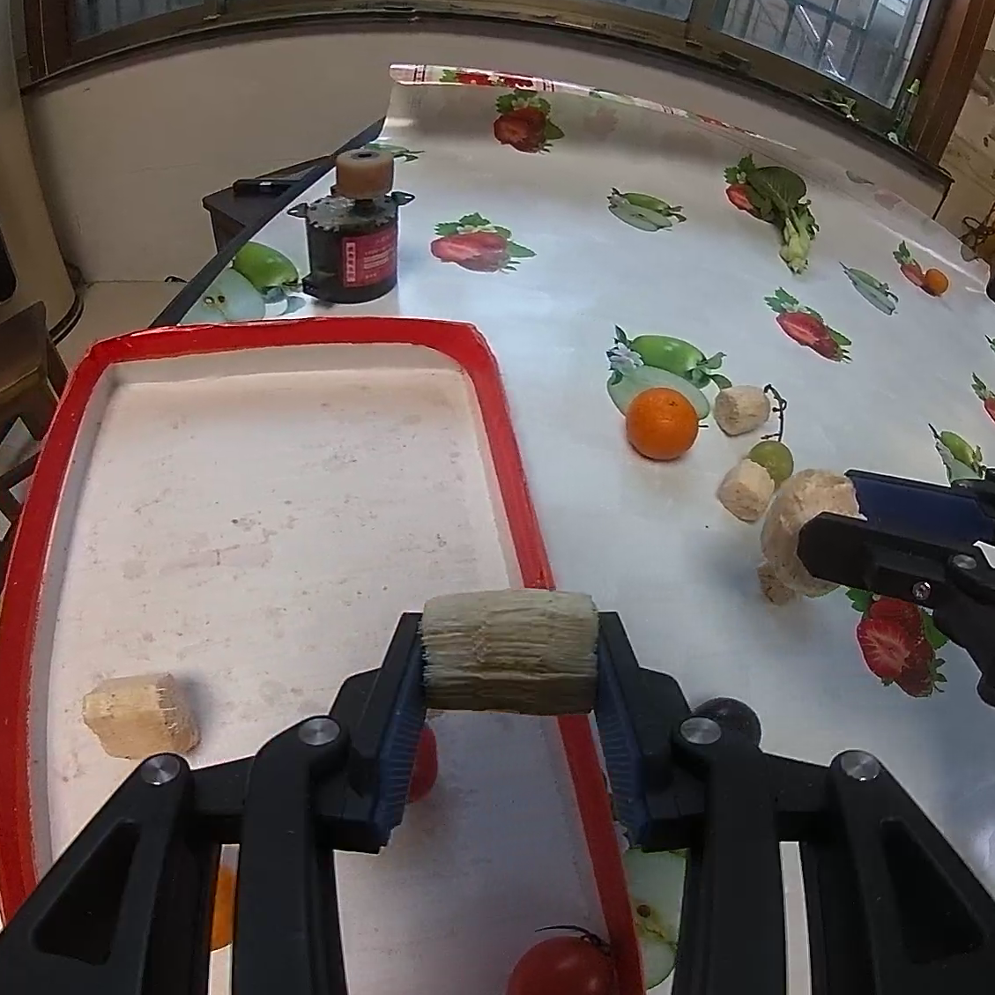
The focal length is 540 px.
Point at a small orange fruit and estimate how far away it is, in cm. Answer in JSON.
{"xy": [659, 414], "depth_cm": 25.0}
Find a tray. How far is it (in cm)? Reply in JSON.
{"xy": [243, 501], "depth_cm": 21.0}
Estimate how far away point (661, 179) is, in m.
0.512
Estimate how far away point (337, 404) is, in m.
0.250
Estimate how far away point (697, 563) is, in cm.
23.5
